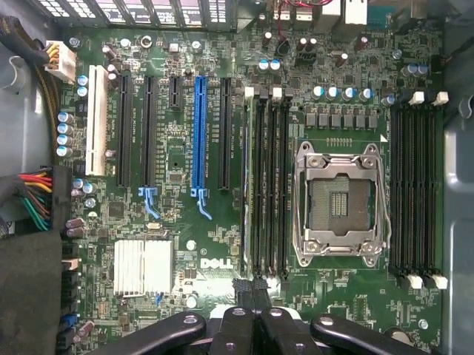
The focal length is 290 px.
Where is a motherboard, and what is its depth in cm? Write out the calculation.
Position in the image: (252, 153)
Opposite edges: (74, 188), (440, 184)
Apparent span = √((440 - 74)² + (188 - 184)²) = 366 px
True span ≈ 30.4 cm
Distance from the camera = focal length × true span / apparent span = 290 × 30.4 / 366 = 24.1 cm
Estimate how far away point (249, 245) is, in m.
0.234
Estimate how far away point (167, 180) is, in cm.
24.1
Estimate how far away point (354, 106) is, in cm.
24.8
